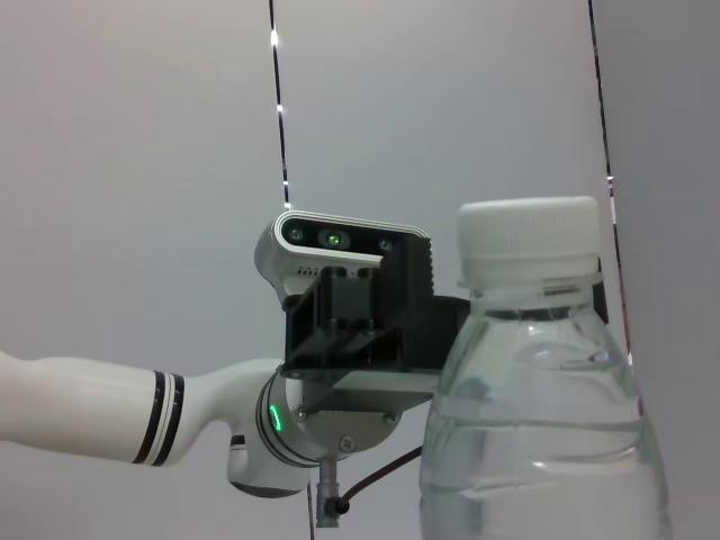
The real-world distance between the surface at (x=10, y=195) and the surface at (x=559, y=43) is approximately 66.2 cm.
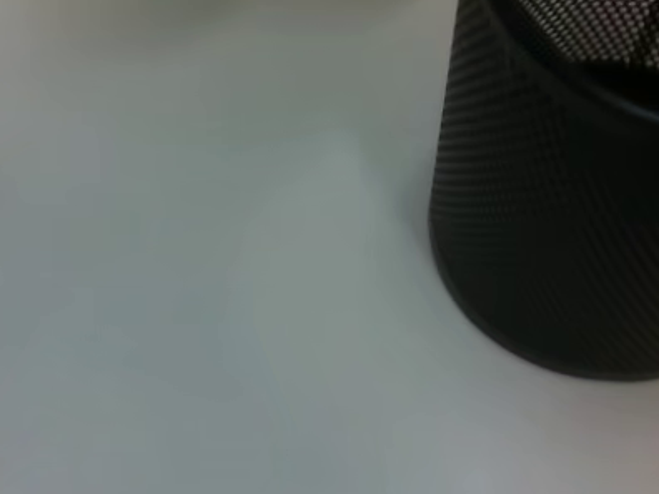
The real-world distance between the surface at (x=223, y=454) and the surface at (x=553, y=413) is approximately 7.3 cm.
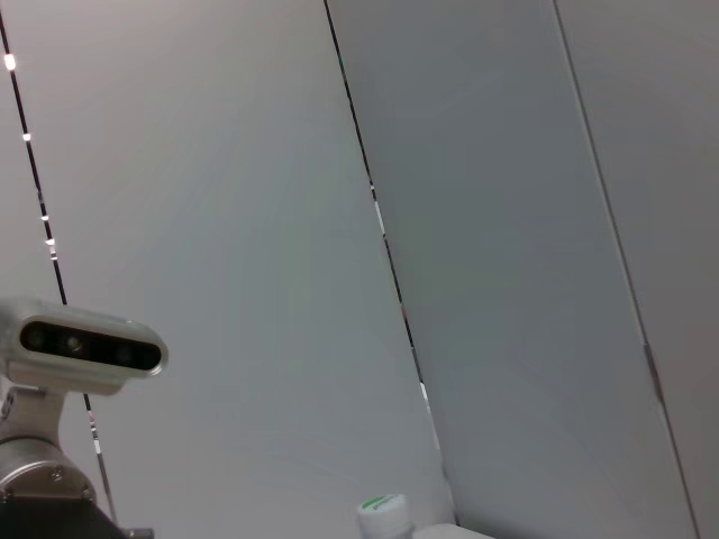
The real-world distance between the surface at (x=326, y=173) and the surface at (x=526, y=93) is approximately 34.1 cm.
